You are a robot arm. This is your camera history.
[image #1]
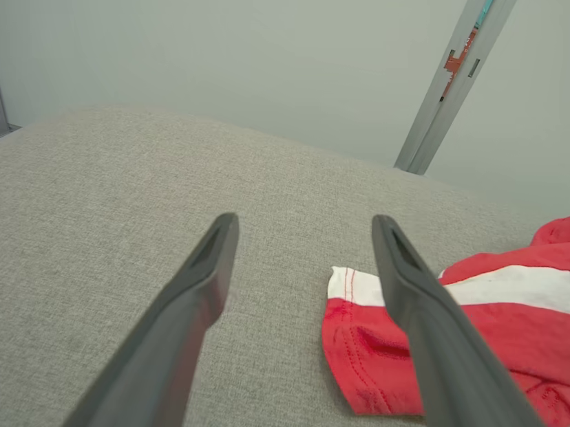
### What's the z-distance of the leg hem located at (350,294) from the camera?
Approx. 22.3 centimeters

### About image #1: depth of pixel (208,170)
Approx. 33.0 centimeters

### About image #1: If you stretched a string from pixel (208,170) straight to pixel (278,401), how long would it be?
Approx. 22.0 centimeters

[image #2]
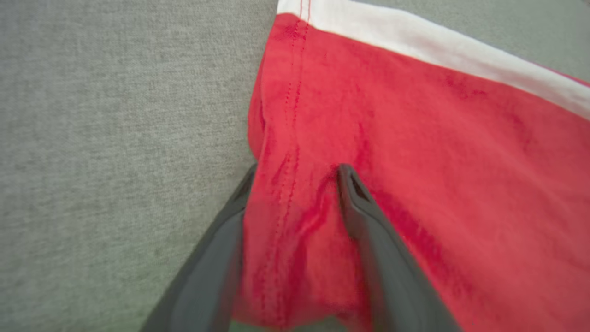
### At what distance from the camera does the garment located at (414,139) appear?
Approx. 10.8 centimeters

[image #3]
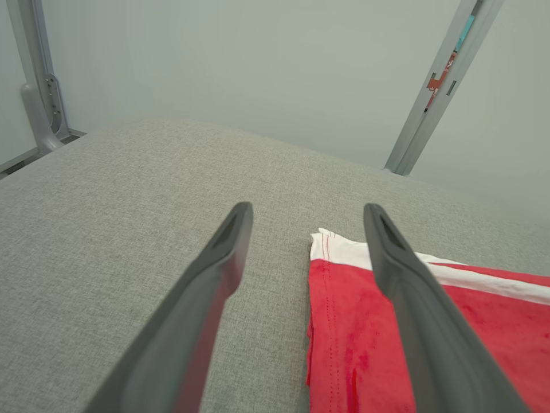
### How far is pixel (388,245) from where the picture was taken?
Approx. 8.2 centimeters

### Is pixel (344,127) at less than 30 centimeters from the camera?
No

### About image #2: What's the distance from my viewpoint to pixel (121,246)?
Approx. 7.5 centimeters

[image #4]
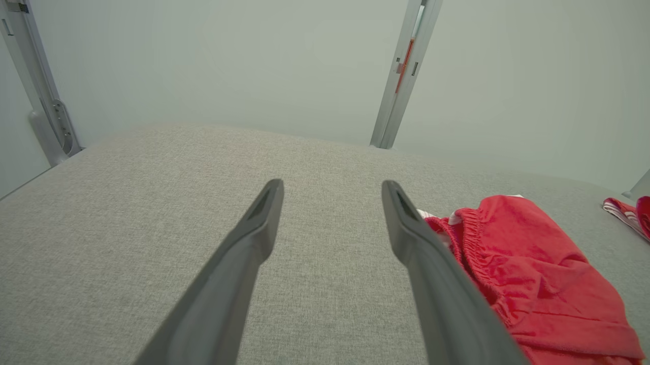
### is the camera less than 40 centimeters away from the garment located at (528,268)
Yes

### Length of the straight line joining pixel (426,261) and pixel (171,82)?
Approx. 83.8 centimeters

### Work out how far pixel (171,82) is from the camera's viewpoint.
Approx. 70.0 centimeters

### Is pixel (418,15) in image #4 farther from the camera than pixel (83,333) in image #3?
Yes

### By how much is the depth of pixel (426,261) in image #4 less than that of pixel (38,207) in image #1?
18.1 centimeters

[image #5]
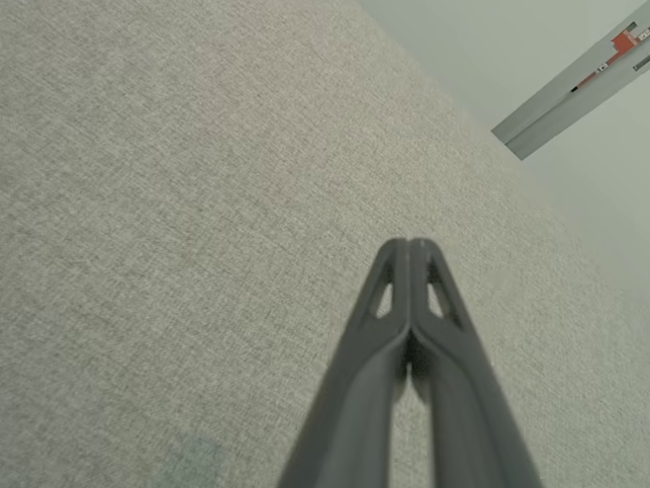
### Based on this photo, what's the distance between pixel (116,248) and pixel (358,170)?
Approx. 13.1 centimeters

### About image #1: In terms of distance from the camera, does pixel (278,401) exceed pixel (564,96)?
No

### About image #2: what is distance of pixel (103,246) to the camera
Approx. 7.3 centimeters

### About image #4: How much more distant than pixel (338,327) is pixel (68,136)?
Approx. 59.7 centimeters

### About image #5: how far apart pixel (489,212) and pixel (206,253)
Approx. 21.0 centimeters

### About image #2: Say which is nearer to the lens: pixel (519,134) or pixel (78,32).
Pixel (78,32)

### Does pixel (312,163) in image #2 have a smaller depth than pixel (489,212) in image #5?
Yes

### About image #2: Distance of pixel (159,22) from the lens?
Approx. 10.6 centimeters

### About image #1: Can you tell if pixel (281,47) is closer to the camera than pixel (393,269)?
No

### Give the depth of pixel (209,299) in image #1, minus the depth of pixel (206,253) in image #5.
-11.0 centimeters

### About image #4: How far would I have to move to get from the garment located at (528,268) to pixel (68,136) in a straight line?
Approx. 118.6 centimeters

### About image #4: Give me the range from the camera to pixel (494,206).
Approx. 24.3 centimeters

